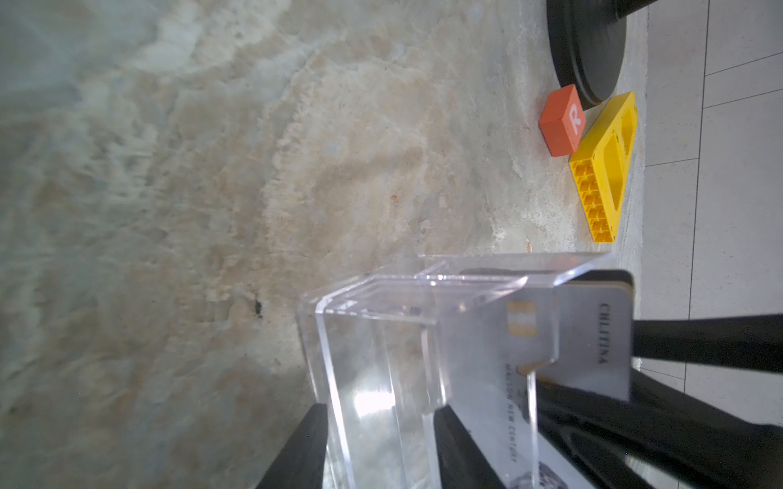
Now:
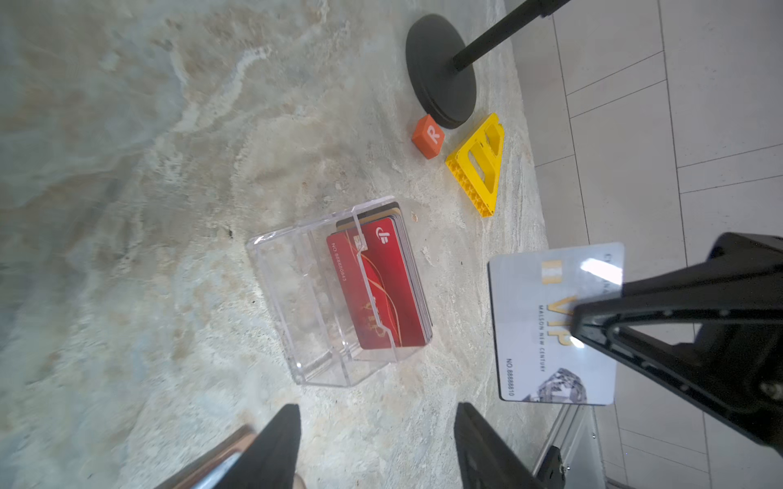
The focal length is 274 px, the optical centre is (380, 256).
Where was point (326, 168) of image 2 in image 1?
[428, 170]
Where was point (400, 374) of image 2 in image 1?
hidden
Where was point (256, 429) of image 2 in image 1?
out of view
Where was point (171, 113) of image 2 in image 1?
[128, 19]
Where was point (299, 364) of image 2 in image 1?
out of view
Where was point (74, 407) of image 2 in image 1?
out of view
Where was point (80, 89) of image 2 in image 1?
out of view
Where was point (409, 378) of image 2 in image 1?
hidden
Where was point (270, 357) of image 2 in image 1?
out of view
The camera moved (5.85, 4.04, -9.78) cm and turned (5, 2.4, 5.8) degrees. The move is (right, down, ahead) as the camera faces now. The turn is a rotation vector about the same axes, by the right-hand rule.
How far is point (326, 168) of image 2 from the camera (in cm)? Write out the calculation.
Same point in image 1: (428, 170)
Lens distortion: small
With the camera's turn undone = (428, 170) rotated by (-5, -2.4, -5.8) degrees = (408, 192)
Parallax in x = 408 - 326 = 82 px
Pixels from centre = 408 - 380 = 28 px
Depth = (focal length * move right - pixels from centre * move ahead) / parallax = (274 * 5.85 - 28 * (-9.78)) / 82 = (1602.9 - (-273.84)) / 82 = 1876.74 / 82 = 22.9 cm
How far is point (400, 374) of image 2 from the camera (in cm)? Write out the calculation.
Same point in image 1: hidden, so can't triangulate
Estimated depth ~ 26.6 cm
